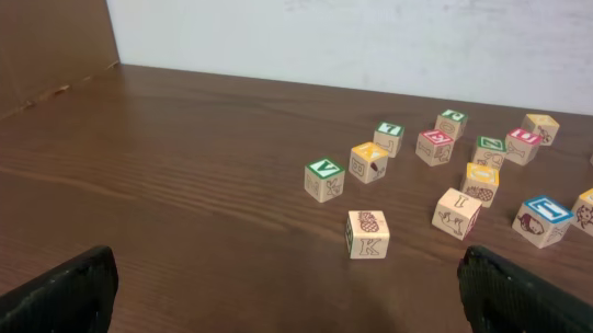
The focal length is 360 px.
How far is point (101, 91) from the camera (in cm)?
60.0
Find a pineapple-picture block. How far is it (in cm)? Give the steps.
Position in the image: (366, 233)
Endpoints: (368, 210), (368, 259)
Apparent size = 259 - 210 = 49 px
True size ≈ 4.0 cm
Depth = focal length × true size / apparent size = 360 × 4.0 / 49 = 29.4 cm
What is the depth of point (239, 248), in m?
0.31
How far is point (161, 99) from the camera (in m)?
0.58
